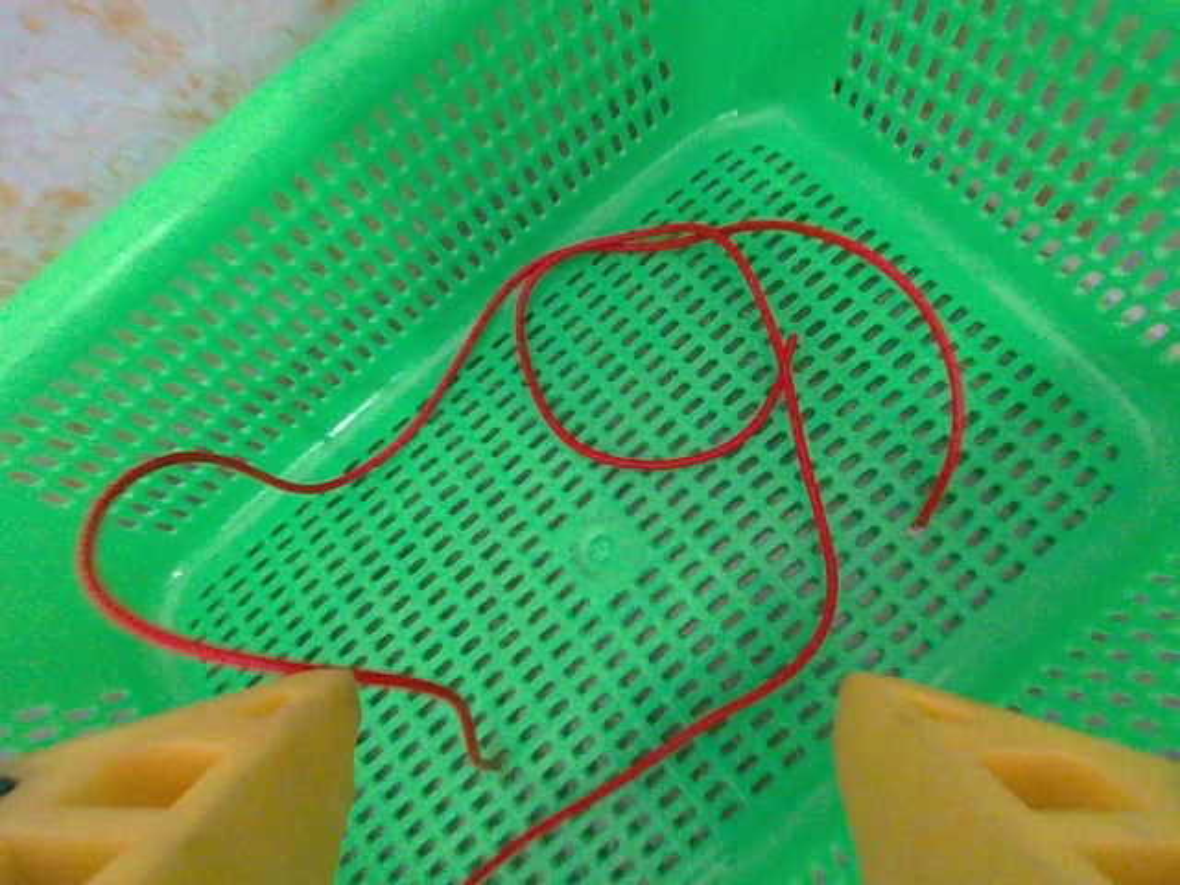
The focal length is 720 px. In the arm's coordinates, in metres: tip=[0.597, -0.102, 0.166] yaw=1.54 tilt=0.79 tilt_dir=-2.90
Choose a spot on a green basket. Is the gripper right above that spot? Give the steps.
Green basket: at (271, 305)
Spot straight below the gripper: (711, 681)
Gap right in the image ≈ -0.120 m
Gap up in the image ≈ 0.109 m
Image right, in the arm's axes = (cos(yaw), sin(yaw)) = (cos(1.54), sin(1.54)) = (0.031, 1.000)
Image up, in the arm's axes = (-sin(yaw), cos(yaw)) = (-1.000, 0.031)
Move = gap right × image right + gap up × image up = -0.120 × (0.031, 1.000) + 0.109 × (-1.000, 0.031) = (-0.113, -0.117) m
New position = tip + move = (0.597, -0.102) + (-0.113, -0.117) = (0.484, -0.219) m
Length of the move = √((-0.113)² + (-0.117)²) = 0.163 m
Lined up (within 0.02 m)? 0.163 ≥ 0.02, so no
